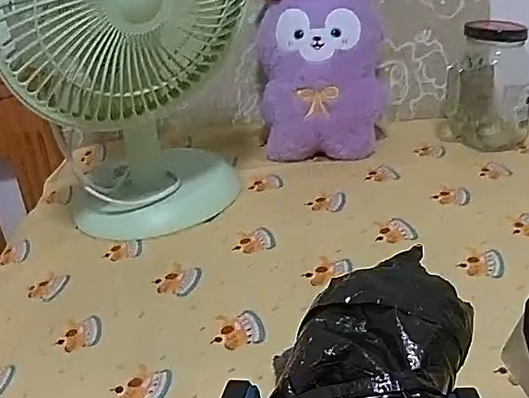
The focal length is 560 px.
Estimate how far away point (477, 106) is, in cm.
59.4
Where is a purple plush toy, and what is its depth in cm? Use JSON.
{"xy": [323, 102], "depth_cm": 56.8}
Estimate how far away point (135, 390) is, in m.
0.32
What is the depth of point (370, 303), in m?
0.12
